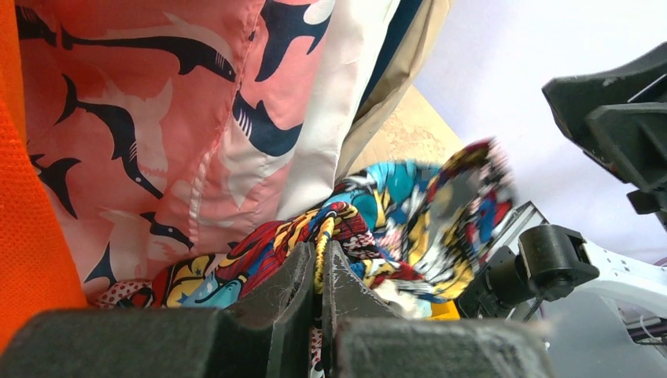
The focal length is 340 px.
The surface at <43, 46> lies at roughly 25 centimeters from the camera.
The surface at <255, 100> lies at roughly 18 centimeters from the camera.
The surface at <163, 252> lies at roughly 28 centimeters from the camera.
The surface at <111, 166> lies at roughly 28 centimeters from the camera.
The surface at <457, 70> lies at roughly 76 centimeters from the camera.
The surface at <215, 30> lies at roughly 20 centimeters from the camera.
